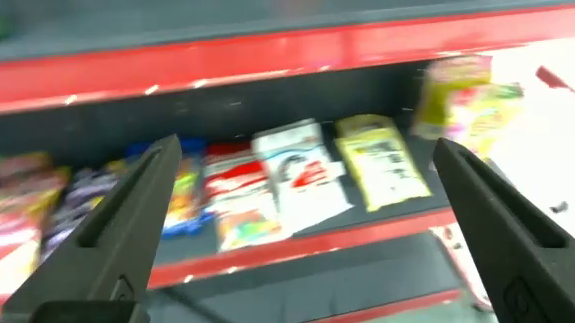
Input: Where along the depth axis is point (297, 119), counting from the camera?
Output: Approximately 78.8 cm
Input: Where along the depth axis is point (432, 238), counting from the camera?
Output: Approximately 103.8 cm
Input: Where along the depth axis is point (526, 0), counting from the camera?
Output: Approximately 34.3 cm
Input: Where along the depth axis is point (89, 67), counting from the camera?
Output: Approximately 28.6 cm
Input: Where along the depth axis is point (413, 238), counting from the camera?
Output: Approximately 103.7 cm
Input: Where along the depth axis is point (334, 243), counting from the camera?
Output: Approximately 63.8 cm
